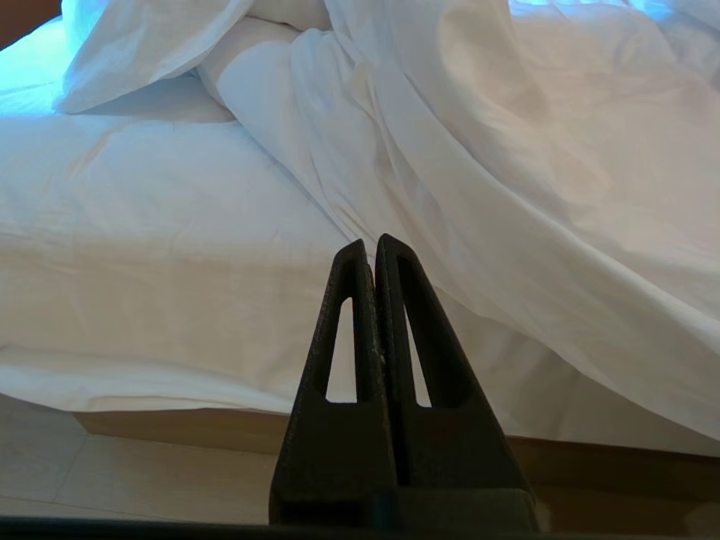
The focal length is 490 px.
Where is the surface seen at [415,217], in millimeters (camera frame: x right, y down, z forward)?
(42, -40, 386)

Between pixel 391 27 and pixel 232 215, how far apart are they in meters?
0.237

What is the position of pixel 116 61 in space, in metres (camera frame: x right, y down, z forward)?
(-0.276, -0.236, 0.542)

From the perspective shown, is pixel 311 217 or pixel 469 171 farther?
pixel 311 217

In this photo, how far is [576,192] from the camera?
269mm

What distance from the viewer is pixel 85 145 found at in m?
0.543

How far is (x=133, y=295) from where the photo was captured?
516mm

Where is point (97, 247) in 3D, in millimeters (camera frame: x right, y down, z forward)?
(-266, -23, 482)

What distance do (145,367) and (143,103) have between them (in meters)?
0.333

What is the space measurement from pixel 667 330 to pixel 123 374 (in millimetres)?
574

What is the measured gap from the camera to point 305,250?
462mm

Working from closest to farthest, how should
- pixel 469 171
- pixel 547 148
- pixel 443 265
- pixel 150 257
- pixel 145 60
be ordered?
1. pixel 547 148
2. pixel 469 171
3. pixel 443 265
4. pixel 150 257
5. pixel 145 60

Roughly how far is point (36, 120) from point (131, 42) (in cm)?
17.3

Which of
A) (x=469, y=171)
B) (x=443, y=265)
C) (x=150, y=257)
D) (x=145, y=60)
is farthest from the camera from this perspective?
(x=145, y=60)

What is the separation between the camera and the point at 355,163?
40.5 centimetres

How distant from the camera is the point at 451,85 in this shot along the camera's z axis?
10.80 inches

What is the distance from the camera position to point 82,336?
1.879 ft

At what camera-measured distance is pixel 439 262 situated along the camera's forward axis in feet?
1.257

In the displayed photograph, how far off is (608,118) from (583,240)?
11.05 inches

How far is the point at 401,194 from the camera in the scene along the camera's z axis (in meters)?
0.388

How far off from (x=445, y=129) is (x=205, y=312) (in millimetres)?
342

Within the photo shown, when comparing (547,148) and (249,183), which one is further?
(249,183)

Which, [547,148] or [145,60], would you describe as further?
[145,60]
